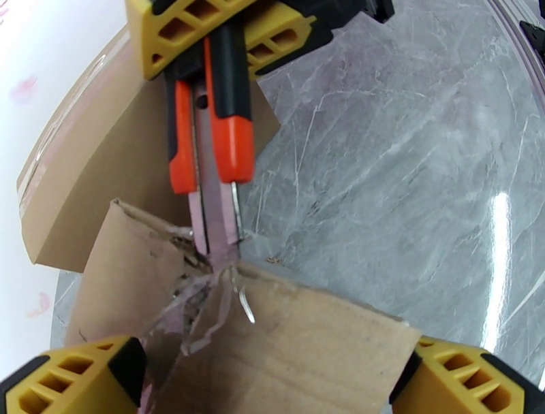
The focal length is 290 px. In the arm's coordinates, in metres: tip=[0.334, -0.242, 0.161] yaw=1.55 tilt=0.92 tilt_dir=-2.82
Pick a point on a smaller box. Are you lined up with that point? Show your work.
Smaller box: pixel (286, 353)
Going straight down, the gripper lands at: (273, 353)
Error right in the picture ~ 0.009 m
Error up in the picture ~ 0.002 m
Picture right, in the arm's axes = (cos(yaw), sin(yaw)) = (cos(1.55), sin(1.55)) = (0.021, 1.000)
Picture up, in the arm's axes = (-sin(yaw), cos(yaw)) = (-1.000, 0.021)
Move = error right * picture right + error up * picture up = 0.009 * (0.021, 1.000) + 0.002 * (-1.000, 0.021) = (-0.002, 0.009) m
New position = tip + move = (0.334, -0.242) + (-0.002, 0.009) = (0.332, -0.233) m
Distance to move = sqrt((-0.002)**2 + 0.009**2) = 0.009 m
Lined up (within 0.02 m)? 0.009 < 0.02, so yes
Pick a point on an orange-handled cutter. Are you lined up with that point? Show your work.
Orange-handled cutter: pixel (218, 170)
Going straight down, the gripper lands at: (273, 353)
Error right in the picture ~ -0.006 m
Error up in the picture ~ 0.056 m
Picture right, in the arm's axes = (cos(yaw), sin(yaw)) = (cos(1.55), sin(1.55)) = (0.021, 1.000)
Picture up, in the arm's axes = (-sin(yaw), cos(yaw)) = (-1.000, 0.021)
Move = error right * picture right + error up * picture up = -0.006 * (0.021, 1.000) + 0.056 * (-1.000, 0.021) = (-0.056, -0.005) m
New position = tip + move = (0.334, -0.242) + (-0.056, -0.005) = (0.278, -0.247) m
Distance to move = sqrt((-0.056)**2 + (-0.005)**2) = 0.056 m
Lined up (within 0.02 m)? 0.056 >= 0.02, so no
